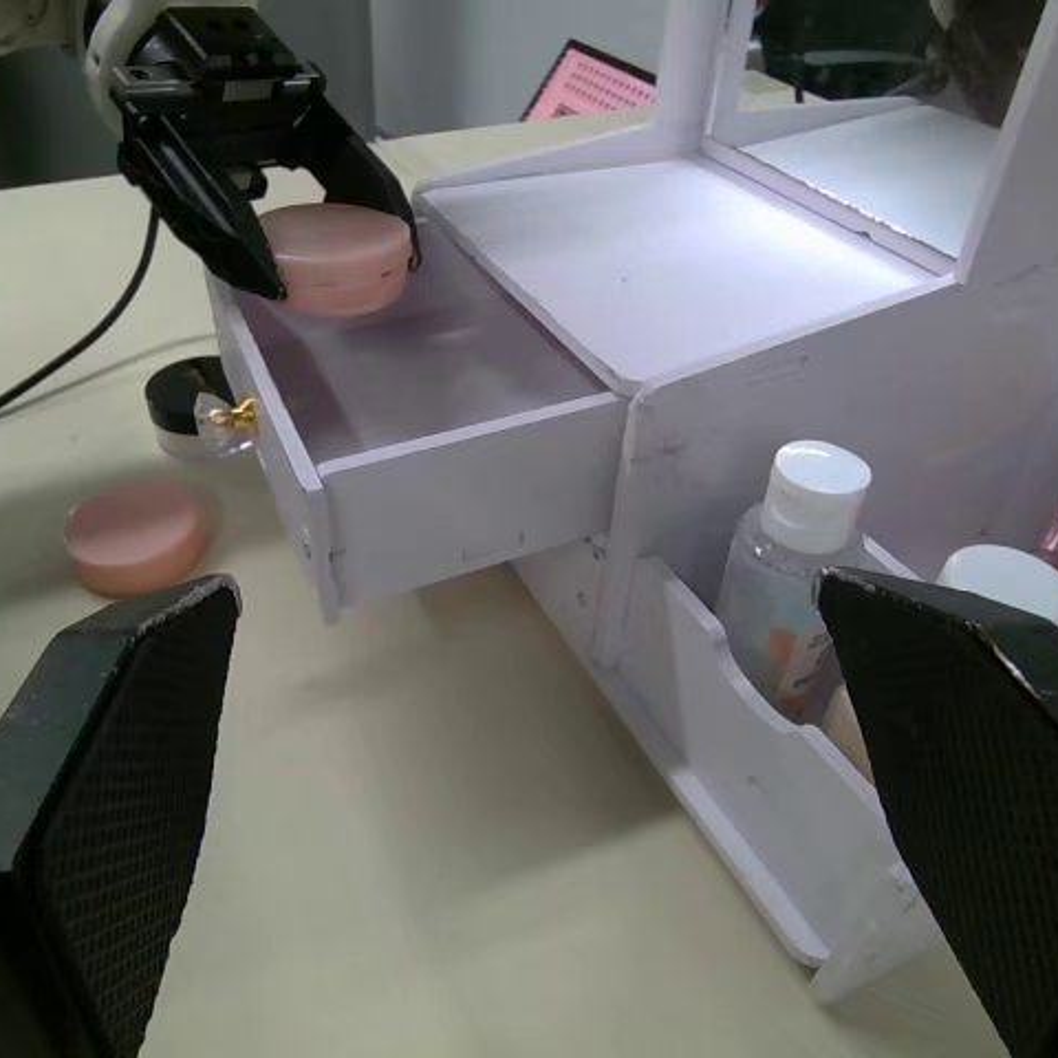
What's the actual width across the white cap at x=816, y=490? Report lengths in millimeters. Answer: About 21 millimeters across.
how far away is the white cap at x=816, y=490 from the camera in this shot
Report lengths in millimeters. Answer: It's roughly 201 millimeters from the lens.
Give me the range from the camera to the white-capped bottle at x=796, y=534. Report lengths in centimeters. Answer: 20.9 centimeters or so.
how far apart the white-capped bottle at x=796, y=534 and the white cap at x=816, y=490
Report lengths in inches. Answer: Best guess: 0.5 inches.
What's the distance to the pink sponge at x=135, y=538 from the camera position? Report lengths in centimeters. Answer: Depth: 33.4 centimeters.
